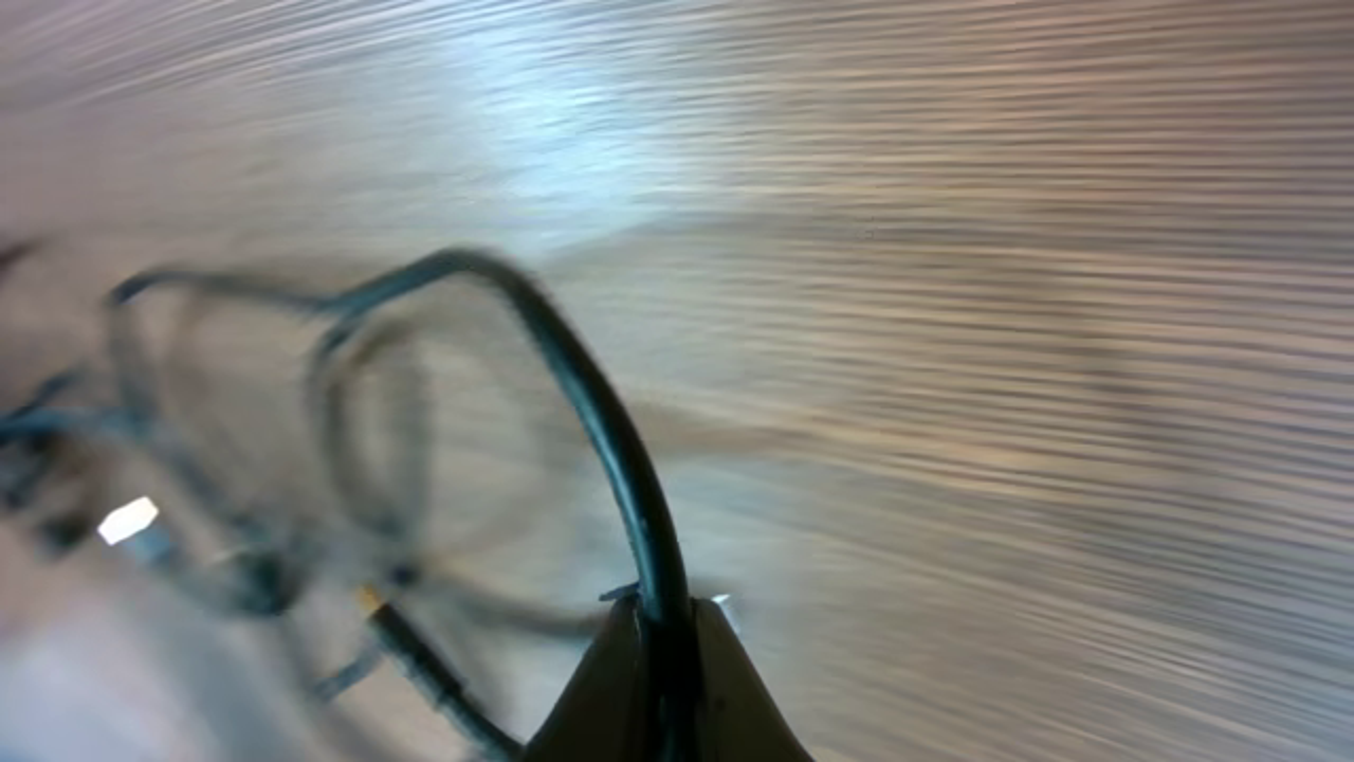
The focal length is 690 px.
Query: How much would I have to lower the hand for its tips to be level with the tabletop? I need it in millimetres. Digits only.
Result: 76
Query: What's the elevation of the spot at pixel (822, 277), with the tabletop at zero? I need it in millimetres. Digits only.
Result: 0
